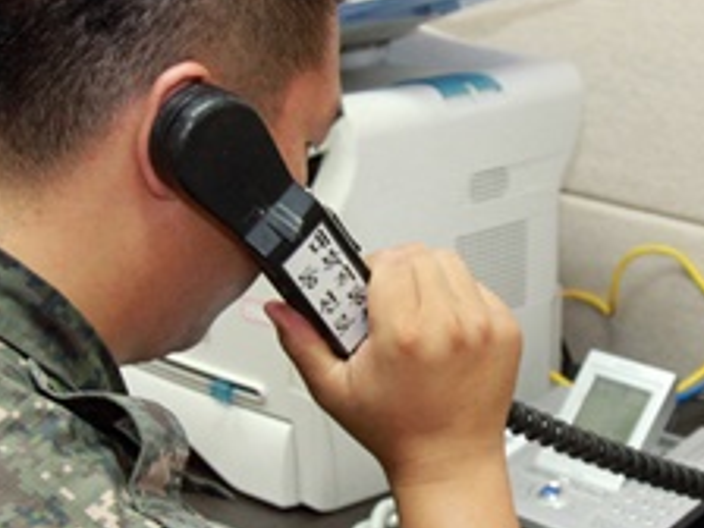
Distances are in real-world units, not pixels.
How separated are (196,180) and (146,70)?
0.06 meters

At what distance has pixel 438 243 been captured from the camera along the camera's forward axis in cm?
183

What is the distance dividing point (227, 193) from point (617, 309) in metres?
1.11

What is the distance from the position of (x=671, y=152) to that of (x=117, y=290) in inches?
42.0

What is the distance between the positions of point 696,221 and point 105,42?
1.09 metres

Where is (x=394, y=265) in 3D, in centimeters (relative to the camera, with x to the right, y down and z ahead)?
(3, 0, 129)

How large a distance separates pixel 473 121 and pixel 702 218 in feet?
1.11

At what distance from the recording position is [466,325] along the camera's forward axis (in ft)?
4.06

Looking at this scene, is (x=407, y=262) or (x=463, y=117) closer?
(x=407, y=262)

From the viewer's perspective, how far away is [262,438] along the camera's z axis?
1805 mm

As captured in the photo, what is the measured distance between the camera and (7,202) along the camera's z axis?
110 centimetres

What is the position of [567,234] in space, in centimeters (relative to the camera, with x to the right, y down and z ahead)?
(23, -3, 220)

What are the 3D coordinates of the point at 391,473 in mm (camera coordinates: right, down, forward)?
(23, 123, 1215)

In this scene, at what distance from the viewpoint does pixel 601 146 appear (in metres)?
2.14

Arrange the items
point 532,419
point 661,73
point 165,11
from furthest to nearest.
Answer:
point 661,73 → point 532,419 → point 165,11

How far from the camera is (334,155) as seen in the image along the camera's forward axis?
175 centimetres

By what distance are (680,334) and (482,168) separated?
14.4 inches

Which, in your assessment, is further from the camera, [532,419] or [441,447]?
[532,419]

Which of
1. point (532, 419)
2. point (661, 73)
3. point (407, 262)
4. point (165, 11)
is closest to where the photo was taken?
point (165, 11)

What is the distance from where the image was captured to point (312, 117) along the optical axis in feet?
3.93

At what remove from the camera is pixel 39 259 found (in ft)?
3.58

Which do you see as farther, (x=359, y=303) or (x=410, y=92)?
(x=410, y=92)

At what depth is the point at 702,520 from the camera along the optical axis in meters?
1.69
